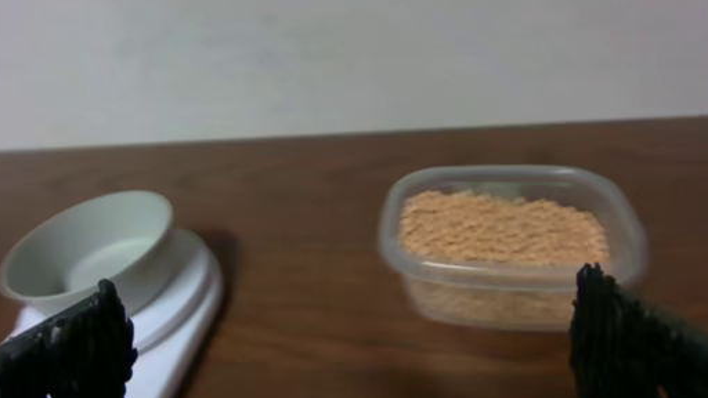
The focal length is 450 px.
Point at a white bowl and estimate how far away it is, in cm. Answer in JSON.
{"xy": [103, 239], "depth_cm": 38.2}
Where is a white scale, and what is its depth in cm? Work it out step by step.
Location: (173, 319)
Endpoints: (135, 312), (200, 344)
Apparent span = √((200 - 135)² + (344 - 312)²) = 72 px
True span ≈ 5.1 cm
Distance = focal length × true span / apparent span = 450 × 5.1 / 72 = 31.9 cm
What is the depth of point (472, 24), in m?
0.518
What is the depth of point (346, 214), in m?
0.454
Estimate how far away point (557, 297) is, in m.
0.277
